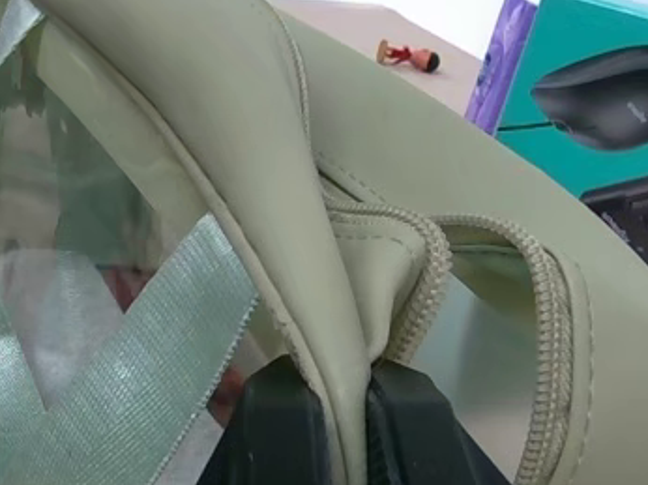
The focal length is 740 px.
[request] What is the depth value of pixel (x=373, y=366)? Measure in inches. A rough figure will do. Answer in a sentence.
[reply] It's roughly 4 inches from the lens.
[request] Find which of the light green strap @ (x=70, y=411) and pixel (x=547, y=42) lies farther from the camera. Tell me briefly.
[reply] Looks like pixel (x=547, y=42).
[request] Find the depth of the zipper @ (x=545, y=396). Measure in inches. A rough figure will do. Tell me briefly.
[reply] Roughly 4 inches.
